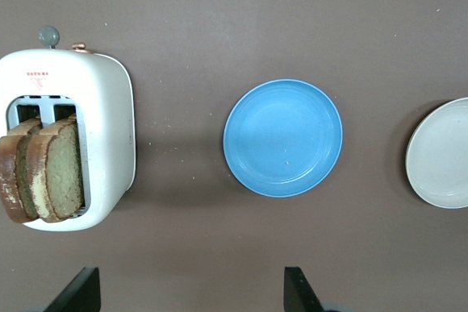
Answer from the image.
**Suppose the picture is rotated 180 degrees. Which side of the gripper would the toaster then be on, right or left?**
Right

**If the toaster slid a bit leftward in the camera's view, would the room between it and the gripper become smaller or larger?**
Larger

